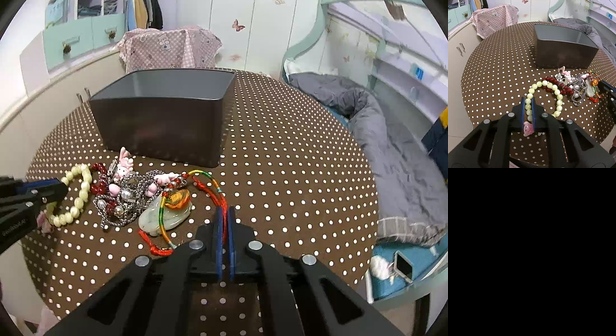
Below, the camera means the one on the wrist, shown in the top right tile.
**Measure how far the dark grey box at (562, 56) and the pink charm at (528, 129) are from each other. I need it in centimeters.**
13.9 cm

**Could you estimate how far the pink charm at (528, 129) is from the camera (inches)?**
3.9 in

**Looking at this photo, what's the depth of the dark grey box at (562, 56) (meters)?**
0.139 m

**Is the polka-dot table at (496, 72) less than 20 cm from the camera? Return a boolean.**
true

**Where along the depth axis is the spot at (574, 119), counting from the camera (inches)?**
4.4 in

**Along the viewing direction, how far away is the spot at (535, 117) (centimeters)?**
7.7 cm

